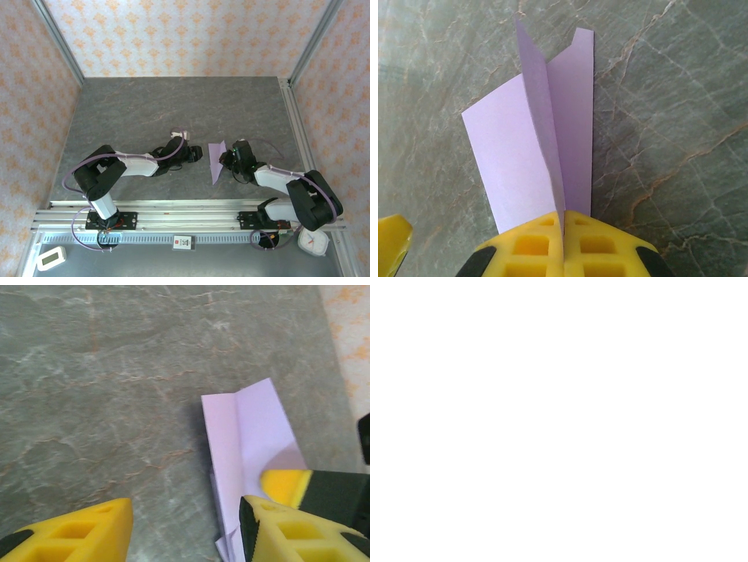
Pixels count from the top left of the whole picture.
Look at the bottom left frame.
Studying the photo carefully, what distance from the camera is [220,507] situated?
0.174 metres

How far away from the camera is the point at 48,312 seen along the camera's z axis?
0.122 metres

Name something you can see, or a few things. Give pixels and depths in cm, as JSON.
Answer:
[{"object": "plane", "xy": [248, 428], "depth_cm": 19.3}]

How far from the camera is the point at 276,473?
0.175 meters

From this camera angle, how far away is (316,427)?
1.042 ft

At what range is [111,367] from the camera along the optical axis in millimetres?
139

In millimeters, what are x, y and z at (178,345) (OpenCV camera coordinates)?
(-3, -62, 179)

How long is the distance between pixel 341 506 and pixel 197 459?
0.323 ft

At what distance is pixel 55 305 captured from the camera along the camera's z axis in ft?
0.411

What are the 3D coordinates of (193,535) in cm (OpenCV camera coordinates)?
(0.8, 7.6, 15.4)

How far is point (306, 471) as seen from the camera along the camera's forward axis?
16.0 centimetres

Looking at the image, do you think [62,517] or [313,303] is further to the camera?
[313,303]

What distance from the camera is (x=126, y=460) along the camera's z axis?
0.134 metres

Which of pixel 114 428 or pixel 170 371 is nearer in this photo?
pixel 114 428

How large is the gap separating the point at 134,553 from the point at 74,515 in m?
0.068

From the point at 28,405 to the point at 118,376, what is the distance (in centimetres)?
5.2

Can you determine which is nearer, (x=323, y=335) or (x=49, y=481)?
(x=49, y=481)

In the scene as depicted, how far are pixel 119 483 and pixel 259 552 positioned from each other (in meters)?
0.085
